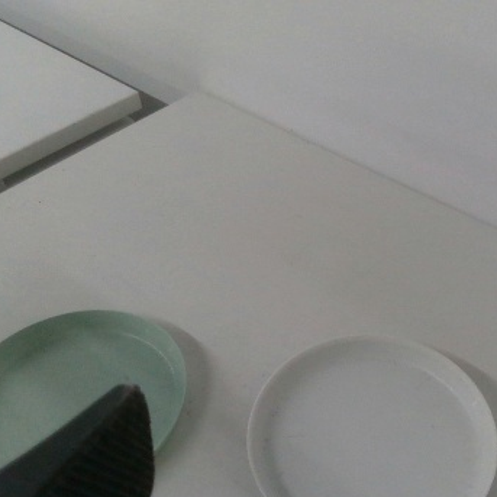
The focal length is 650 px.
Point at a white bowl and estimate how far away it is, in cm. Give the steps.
Position in the image: (371, 433)
Edges: (248, 429), (496, 429)
Size in the image = 496 - 248 = 248 px
Physical size ≈ 19.3 cm
Distance from the camera = focal length × physical size / size in the image = 650 × 19.3 / 248 = 50.6 cm
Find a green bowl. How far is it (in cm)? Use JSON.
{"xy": [64, 391], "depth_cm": 55.6}
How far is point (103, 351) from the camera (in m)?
0.585
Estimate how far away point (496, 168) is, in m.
0.645
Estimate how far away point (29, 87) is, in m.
0.906
